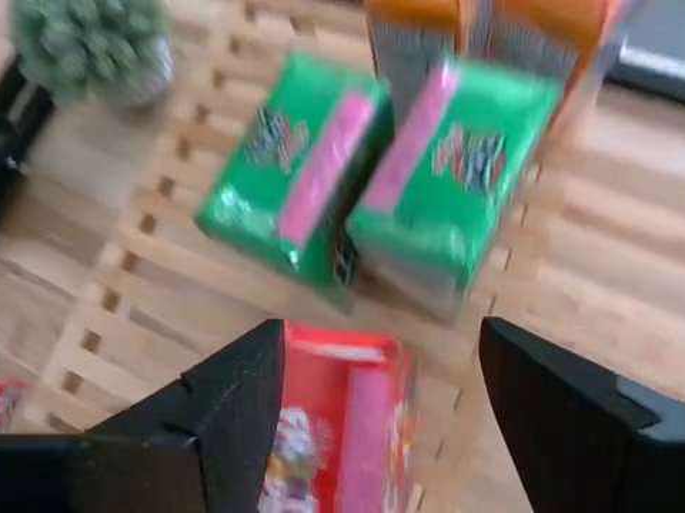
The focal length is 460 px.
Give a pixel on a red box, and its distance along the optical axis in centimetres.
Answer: <334, 428>, 12.9 cm
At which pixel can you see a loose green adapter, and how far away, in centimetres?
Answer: no loose green adapter in this image
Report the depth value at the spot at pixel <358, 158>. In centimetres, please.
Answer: 15.5
